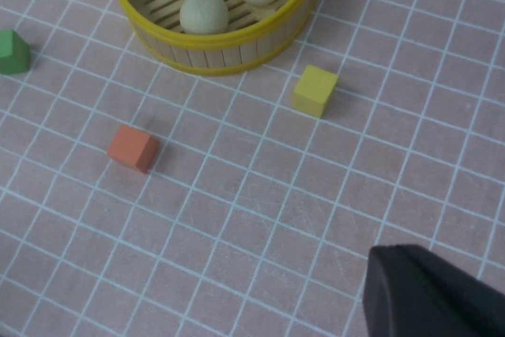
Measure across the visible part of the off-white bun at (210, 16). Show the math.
Actual size ≈ 5.0 cm
Edges: (179, 16), (228, 16)
Size in the image = 228 − 179 = 49 px
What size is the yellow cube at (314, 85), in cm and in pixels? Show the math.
Actual size ≈ 4.8 cm
Edges: (303, 112), (322, 69)
Size in the image = √((322 − 303)² + (112 − 69)²) = 47 px
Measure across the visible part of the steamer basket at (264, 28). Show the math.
Actual size ≈ 17.6 cm
Edges: (137, 36), (296, 36)
Size in the image = 296 − 137 = 159 px
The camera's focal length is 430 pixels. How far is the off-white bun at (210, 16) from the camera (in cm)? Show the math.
Distance = focal length × actual size ÷ size in the image = 430 × 5.0 ÷ 49 = 43.9 cm
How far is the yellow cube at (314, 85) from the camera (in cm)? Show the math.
Distance = focal length × actual size ÷ size in the image = 430 × 4.8 ÷ 47 = 43.9 cm
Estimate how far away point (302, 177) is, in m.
0.44
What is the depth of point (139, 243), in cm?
44.4
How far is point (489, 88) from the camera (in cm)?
44.7
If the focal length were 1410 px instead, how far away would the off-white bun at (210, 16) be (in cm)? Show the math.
Distance = focal length × actual size ÷ size in the image = 1410 × 5.0 ÷ 49 = 143.9 cm
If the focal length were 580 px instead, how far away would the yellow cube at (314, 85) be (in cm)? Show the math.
Distance = focal length × actual size ÷ size in the image = 580 × 4.8 ÷ 47 = 59.2 cm
